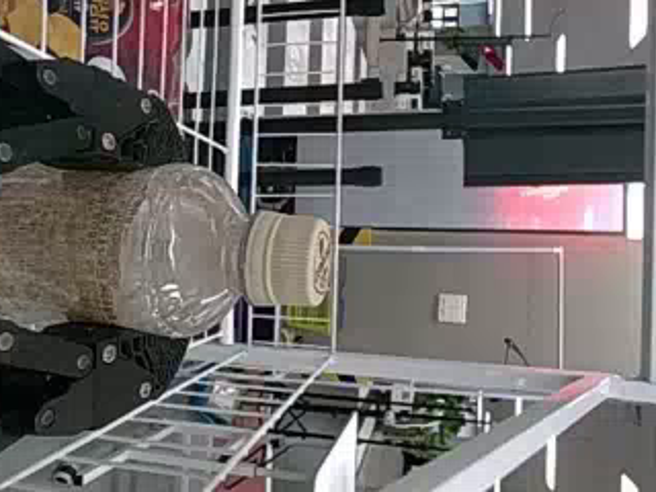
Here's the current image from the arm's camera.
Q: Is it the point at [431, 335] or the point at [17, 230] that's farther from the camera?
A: The point at [431, 335]
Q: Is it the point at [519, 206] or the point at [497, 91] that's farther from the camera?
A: The point at [519, 206]
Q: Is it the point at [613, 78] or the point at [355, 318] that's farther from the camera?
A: The point at [355, 318]
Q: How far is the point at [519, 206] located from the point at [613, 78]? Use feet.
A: ~2.6 ft
